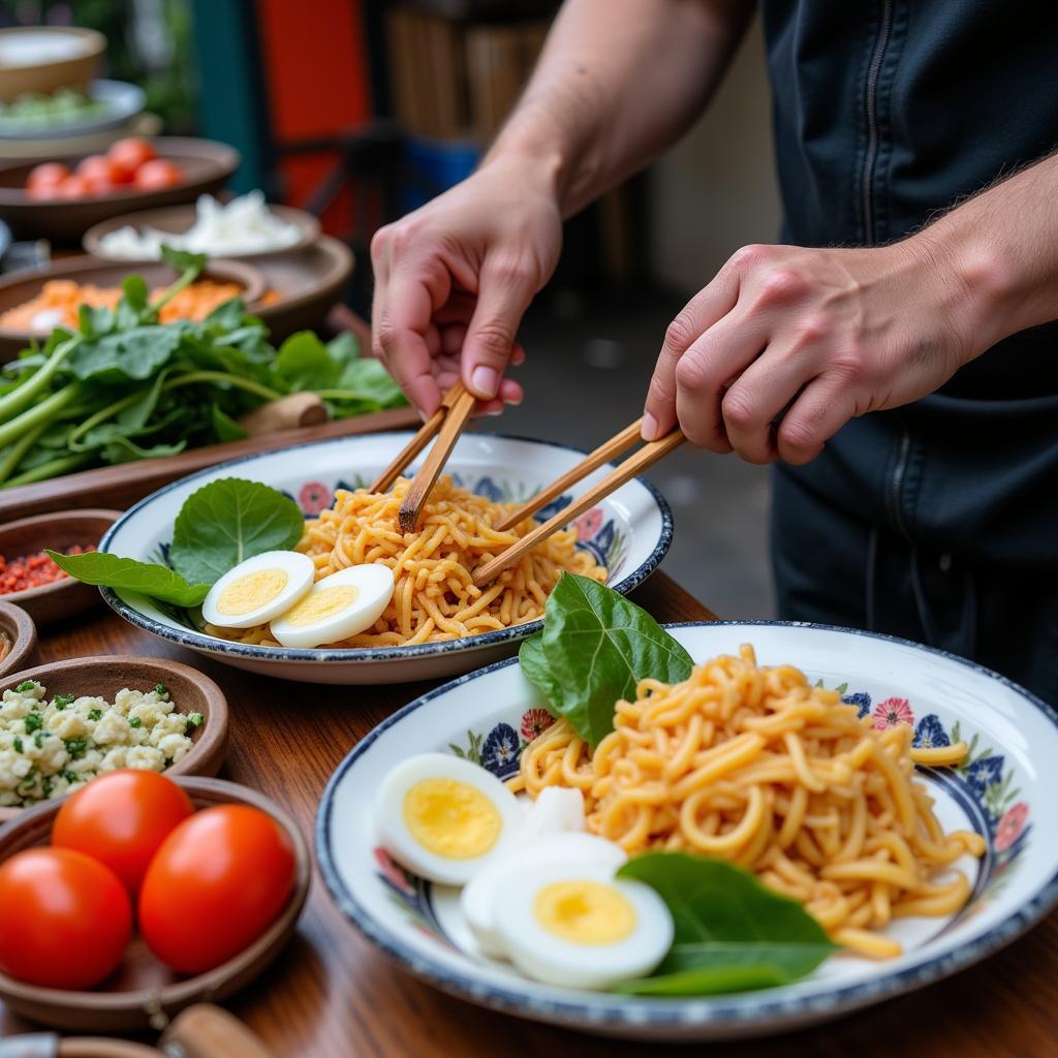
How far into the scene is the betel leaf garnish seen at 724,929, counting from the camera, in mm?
Close to 648 millimeters.
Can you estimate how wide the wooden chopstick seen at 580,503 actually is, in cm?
Around 0.7 centimeters across.
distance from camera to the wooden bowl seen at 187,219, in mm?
1565 millimeters, roughly.
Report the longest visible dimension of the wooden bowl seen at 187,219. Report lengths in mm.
It comes to about 195 millimeters.
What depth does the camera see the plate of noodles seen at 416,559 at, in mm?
Looks like 864 millimeters.
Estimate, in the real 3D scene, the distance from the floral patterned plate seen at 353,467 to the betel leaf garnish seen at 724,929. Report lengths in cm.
approx 40.7 centimeters
